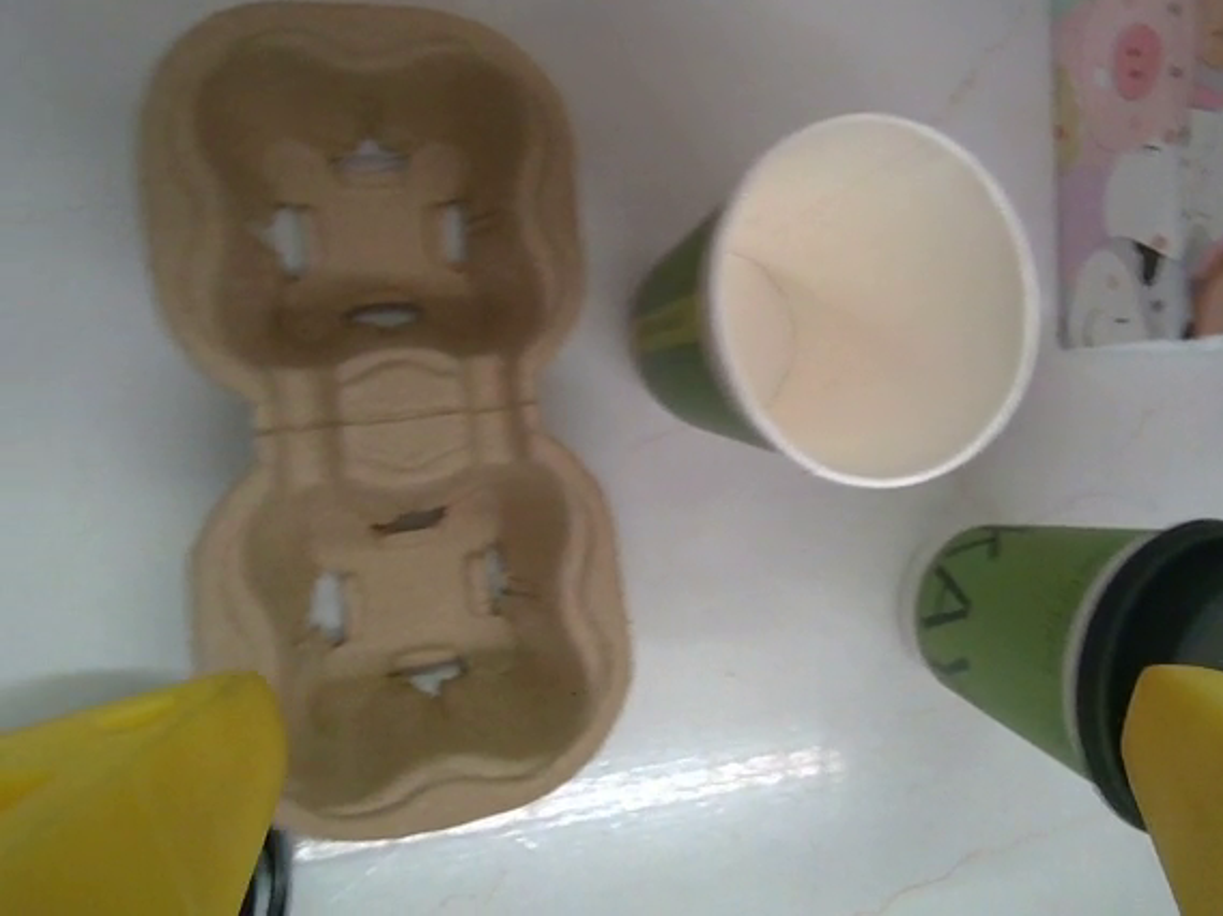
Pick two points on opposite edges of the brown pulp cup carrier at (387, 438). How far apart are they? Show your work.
Physical size ≈ 21.1 cm
Edge pixels: (339, 6), (432, 829)
Size in pixels = √((432 − 339)² + (829 − 6)²) = 828 px
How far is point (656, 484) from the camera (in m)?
0.29
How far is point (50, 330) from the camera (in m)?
0.23
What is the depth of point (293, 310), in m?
0.24
